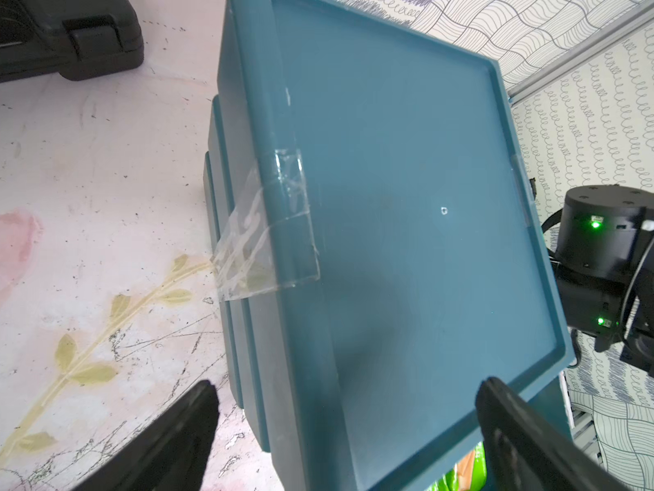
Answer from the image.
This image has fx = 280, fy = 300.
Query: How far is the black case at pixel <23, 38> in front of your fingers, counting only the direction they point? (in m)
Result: about 0.194 m
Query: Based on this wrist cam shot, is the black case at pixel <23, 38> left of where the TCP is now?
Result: yes
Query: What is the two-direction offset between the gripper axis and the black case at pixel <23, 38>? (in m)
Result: 0.253 m to the left, 0.122 m up
